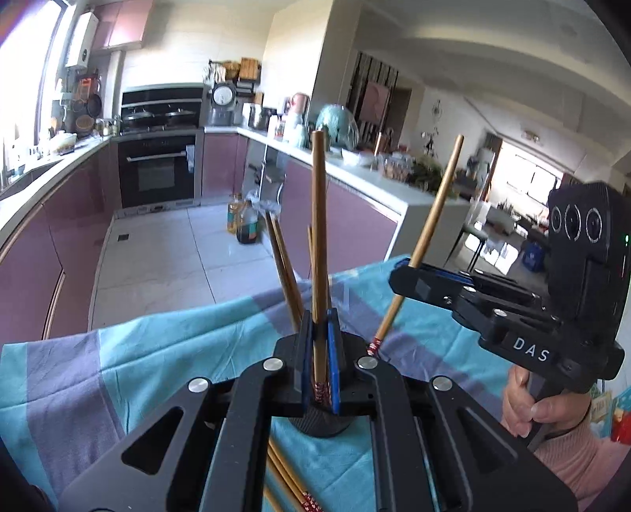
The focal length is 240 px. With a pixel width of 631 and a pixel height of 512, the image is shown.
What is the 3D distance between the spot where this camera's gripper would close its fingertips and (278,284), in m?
1.365

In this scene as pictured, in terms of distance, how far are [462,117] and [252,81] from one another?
15.176 ft

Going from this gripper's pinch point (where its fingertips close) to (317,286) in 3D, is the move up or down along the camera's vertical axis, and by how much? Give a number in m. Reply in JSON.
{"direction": "up", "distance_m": 0.020}

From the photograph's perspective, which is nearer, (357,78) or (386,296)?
(386,296)

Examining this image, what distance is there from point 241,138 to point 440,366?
2.150 m

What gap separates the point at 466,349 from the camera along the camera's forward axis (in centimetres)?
34.9

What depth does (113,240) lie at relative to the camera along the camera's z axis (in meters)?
1.404

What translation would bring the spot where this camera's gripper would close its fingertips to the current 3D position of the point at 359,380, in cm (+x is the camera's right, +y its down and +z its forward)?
(1.4, 0.8, -5.7)

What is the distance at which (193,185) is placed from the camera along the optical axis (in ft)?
6.404

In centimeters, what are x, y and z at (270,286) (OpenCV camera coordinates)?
(-28.6, 18.7, 144.3)

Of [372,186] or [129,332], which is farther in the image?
[372,186]

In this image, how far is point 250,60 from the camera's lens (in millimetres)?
1873

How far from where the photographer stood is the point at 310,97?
1.466m

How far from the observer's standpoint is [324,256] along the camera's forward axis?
11.3 centimetres

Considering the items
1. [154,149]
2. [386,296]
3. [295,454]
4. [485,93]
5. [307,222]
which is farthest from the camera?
[485,93]

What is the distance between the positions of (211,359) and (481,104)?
17.021ft

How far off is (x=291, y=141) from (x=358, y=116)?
2.218 meters

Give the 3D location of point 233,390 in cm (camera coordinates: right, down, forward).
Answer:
(-2.6, 4.2, 6.3)

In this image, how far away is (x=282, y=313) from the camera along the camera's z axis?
1.146ft

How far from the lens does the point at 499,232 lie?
3.887 m

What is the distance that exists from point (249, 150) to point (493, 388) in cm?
204.4

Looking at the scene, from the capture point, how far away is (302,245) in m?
1.308

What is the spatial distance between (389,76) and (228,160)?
283.0 centimetres

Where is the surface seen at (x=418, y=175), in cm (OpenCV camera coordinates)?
(43.2, -34.1, 94.8)

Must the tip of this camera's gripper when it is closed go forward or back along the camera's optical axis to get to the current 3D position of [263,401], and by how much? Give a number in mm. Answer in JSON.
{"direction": "back", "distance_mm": 69}

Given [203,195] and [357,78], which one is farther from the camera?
[357,78]

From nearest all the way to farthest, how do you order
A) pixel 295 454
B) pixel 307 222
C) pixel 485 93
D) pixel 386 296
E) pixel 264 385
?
pixel 264 385
pixel 295 454
pixel 386 296
pixel 307 222
pixel 485 93
